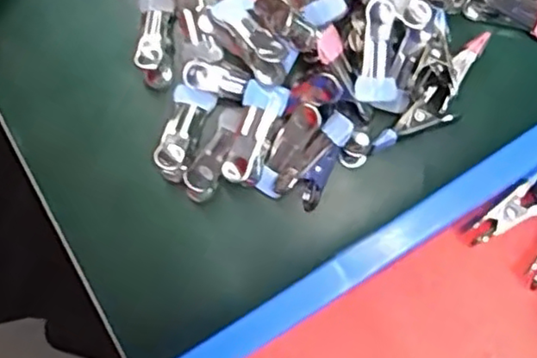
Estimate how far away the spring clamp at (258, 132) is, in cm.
33.0
